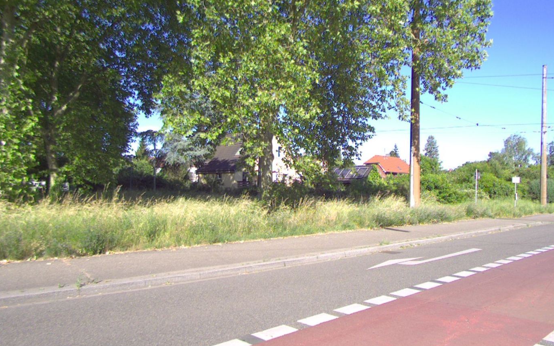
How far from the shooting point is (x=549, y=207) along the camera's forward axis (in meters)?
28.1

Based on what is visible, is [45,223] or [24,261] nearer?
[24,261]

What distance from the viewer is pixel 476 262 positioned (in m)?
8.59

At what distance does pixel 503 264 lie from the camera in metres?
8.49

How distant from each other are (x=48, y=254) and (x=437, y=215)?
15026mm

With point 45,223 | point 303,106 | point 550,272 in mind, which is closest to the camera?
point 550,272

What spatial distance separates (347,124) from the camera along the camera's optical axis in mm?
17870

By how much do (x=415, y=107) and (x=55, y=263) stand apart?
46.9 ft

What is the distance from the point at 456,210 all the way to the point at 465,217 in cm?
65

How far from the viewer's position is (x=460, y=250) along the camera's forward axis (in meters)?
10.4

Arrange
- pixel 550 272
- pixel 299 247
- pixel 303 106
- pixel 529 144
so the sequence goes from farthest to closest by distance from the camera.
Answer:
pixel 529 144 > pixel 303 106 > pixel 299 247 > pixel 550 272

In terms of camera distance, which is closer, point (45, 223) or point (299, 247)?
point (45, 223)

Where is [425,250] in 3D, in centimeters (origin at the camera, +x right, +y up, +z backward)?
(383, -193, -1044)

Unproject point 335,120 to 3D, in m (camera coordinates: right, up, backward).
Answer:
(2.94, 2.52, -20.37)

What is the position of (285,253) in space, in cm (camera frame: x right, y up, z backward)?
(19, -173, -891)

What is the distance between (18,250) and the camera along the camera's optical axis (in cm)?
739

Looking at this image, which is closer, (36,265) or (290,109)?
(36,265)

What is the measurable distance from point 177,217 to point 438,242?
7.61 meters

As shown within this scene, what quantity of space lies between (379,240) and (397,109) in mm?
7135

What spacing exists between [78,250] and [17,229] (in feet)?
3.84

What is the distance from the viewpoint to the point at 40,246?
775 centimetres

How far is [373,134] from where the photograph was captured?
56.6 ft

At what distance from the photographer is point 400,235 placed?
12441mm
